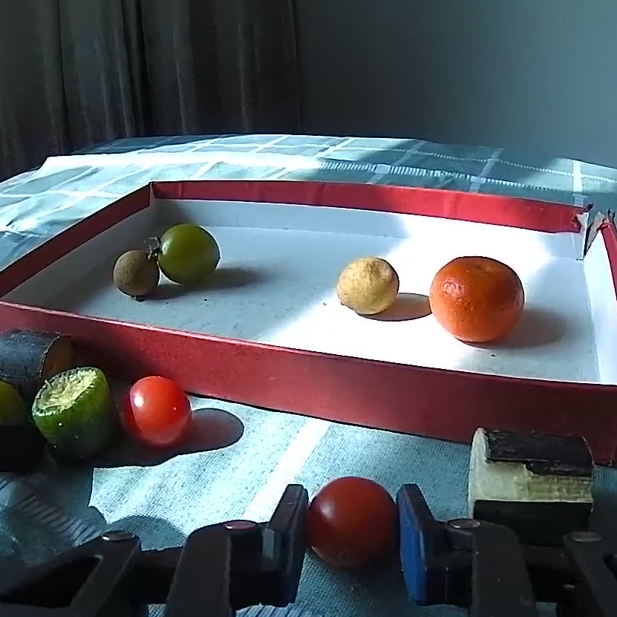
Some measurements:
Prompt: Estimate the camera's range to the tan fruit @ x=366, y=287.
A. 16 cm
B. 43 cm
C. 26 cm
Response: C. 26 cm

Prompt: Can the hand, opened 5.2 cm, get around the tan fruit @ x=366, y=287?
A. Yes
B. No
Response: A. Yes

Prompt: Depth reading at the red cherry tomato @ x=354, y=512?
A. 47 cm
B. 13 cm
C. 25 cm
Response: B. 13 cm

